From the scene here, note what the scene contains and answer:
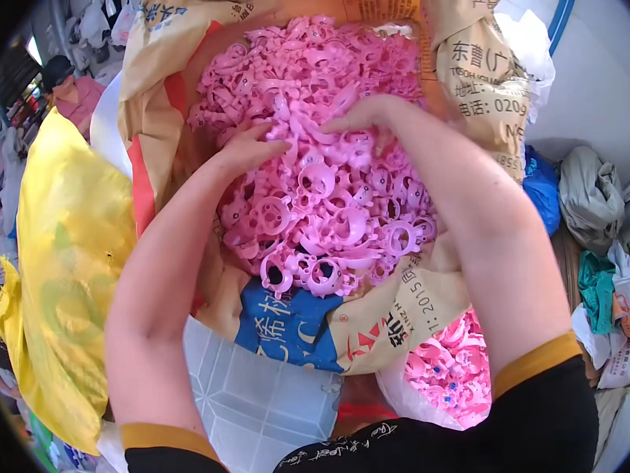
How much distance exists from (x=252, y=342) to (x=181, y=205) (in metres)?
0.181

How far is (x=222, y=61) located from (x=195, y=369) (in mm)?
654

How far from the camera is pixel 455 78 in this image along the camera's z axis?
0.195m

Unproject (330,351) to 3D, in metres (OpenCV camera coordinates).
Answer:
(0.021, 0.168, 0.322)

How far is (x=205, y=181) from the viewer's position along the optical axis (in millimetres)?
260

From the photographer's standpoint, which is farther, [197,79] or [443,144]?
[197,79]

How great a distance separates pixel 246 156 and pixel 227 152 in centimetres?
2.7

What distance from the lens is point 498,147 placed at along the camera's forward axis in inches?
7.64

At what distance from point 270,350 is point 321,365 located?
7.5 centimetres

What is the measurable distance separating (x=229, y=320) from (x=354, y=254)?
0.797 ft

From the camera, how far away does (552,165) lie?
905mm

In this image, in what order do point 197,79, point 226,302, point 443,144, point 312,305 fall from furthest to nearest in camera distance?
point 197,79
point 312,305
point 226,302
point 443,144

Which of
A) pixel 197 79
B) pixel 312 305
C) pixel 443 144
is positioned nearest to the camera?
pixel 443 144

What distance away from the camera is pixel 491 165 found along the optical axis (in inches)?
6.16

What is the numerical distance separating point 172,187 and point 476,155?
38.8 centimetres

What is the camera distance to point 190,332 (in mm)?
401

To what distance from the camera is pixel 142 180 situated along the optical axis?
245mm

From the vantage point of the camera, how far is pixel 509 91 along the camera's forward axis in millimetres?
156

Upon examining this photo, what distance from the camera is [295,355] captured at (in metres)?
0.289

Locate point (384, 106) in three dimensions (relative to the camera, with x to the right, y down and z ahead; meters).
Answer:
(0.091, -0.174, 0.278)

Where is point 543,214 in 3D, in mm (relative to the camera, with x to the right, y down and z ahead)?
(1141, -104, 795)

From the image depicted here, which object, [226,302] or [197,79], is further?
[197,79]
